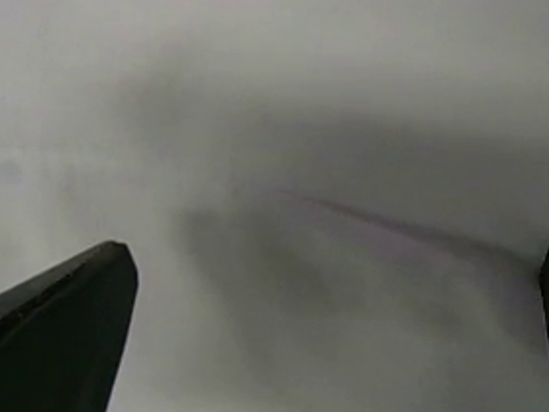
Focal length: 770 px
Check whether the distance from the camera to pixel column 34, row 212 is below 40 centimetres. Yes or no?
yes
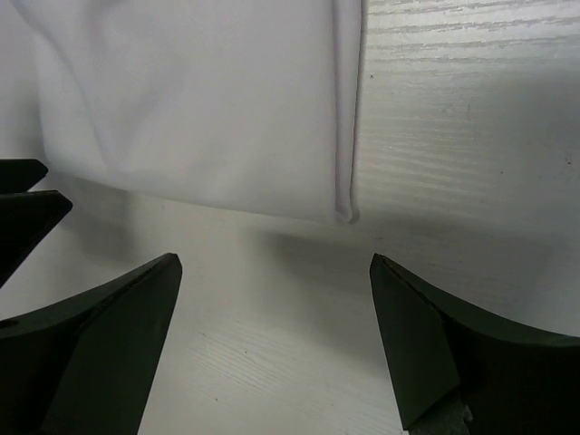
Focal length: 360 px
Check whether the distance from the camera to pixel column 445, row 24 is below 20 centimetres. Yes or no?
yes
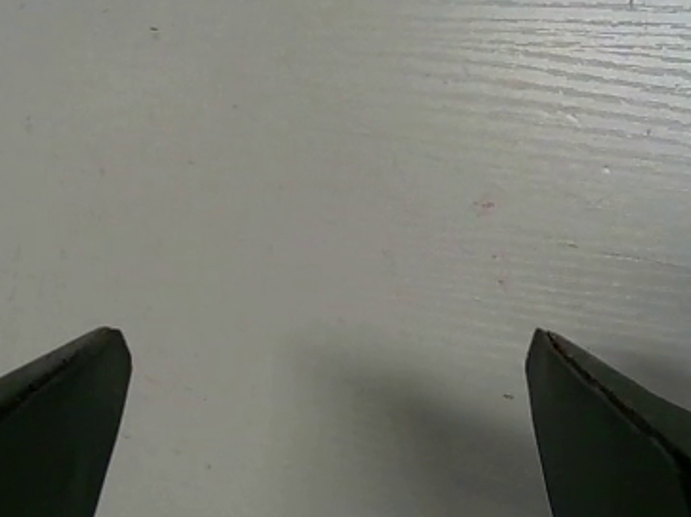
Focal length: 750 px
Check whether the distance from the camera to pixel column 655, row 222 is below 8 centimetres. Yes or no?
no
